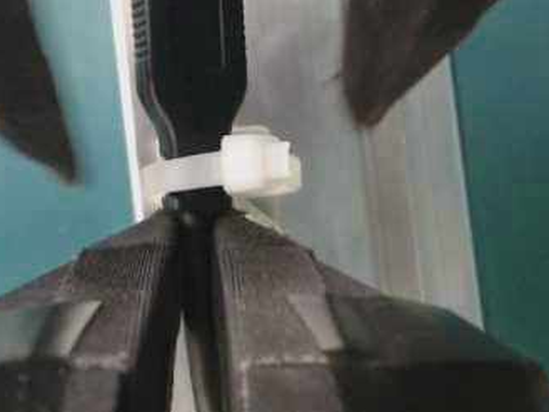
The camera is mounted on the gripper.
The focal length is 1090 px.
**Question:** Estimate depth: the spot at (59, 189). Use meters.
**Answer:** Roughly 0.21 meters

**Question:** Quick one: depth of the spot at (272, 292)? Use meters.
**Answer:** Roughly 0.11 meters

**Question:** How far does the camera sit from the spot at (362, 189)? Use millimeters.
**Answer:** Roughly 206 millimeters

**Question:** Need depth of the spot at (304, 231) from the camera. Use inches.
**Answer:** Roughly 8 inches

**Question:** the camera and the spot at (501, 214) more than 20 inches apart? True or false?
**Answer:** False

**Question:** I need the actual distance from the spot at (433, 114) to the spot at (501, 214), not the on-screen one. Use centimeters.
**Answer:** Roughly 3 centimeters

